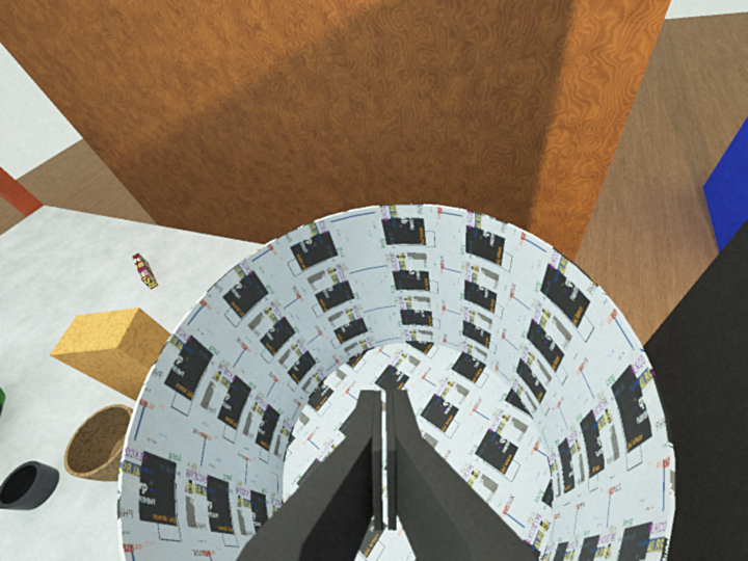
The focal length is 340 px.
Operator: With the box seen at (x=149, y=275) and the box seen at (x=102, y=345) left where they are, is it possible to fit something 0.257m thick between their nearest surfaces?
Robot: no
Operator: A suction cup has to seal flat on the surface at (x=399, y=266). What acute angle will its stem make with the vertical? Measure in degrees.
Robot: 89°
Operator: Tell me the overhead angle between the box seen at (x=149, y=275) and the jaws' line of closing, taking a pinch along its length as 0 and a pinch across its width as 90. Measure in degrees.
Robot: 51°
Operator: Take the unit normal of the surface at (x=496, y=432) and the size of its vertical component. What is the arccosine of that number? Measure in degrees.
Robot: 0°
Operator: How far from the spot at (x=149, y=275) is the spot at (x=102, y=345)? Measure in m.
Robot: 0.253m
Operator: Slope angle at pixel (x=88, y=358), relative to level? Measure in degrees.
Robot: 90°
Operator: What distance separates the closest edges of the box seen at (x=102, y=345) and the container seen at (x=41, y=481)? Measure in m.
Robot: 0.095m
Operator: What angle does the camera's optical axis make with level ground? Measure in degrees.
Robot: 48°
